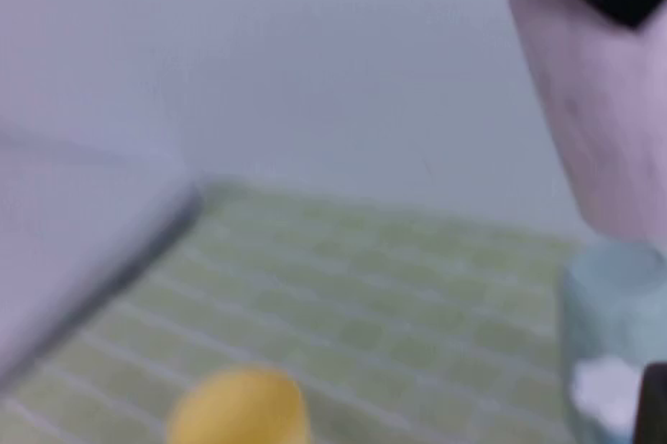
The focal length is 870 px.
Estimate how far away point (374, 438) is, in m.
0.53
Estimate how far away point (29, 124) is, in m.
1.05
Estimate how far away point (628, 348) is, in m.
0.40
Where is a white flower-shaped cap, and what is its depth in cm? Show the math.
Location: (607, 382)
Edges: (599, 424), (611, 356)
Apparent size = sqrt((611 - 599)^2 + (424 - 356)^2) = 69 px
True size: about 2.8 cm
Distance from the camera = focal length * true size / apparent size = 870 * 2.8 / 69 = 35.3 cm
